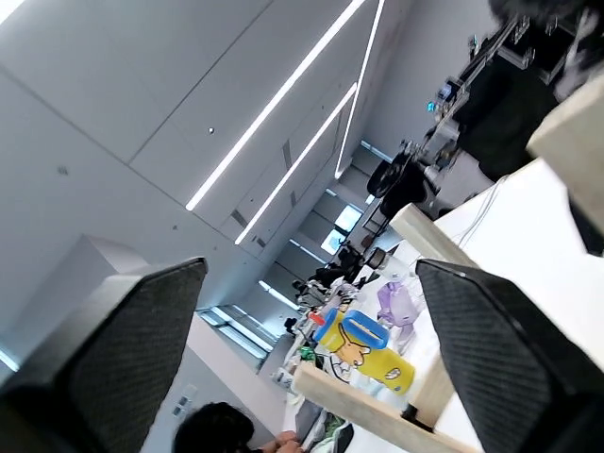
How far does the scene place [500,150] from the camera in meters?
1.469

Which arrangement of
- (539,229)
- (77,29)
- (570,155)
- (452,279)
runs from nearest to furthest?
(452,279), (570,155), (539,229), (77,29)

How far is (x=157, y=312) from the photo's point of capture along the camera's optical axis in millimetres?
68

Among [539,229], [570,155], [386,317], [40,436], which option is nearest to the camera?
[40,436]

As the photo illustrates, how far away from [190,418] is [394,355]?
0.714 meters

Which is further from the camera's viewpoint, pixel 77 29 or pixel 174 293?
pixel 77 29

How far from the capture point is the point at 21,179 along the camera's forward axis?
5.350 feet

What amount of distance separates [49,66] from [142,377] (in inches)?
82.26

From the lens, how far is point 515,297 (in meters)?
0.061

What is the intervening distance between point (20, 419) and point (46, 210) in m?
2.483

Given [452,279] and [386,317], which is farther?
[386,317]

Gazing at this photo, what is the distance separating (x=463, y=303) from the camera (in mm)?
70

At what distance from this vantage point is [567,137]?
12.1 centimetres

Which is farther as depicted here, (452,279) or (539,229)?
(539,229)

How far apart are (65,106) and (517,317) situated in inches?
88.06

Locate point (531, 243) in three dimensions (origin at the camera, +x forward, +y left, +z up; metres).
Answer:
(0.492, -0.385, 0.005)

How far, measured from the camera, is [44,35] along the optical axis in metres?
1.330

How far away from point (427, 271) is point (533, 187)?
2.281ft

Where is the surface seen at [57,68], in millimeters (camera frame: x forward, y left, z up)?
(1456, 1297, 922)

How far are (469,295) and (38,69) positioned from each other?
6.909ft

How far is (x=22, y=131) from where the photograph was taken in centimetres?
149.4

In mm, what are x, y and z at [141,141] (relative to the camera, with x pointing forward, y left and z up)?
(2145, 1250, 790)

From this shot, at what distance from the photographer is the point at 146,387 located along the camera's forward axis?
0.208 feet
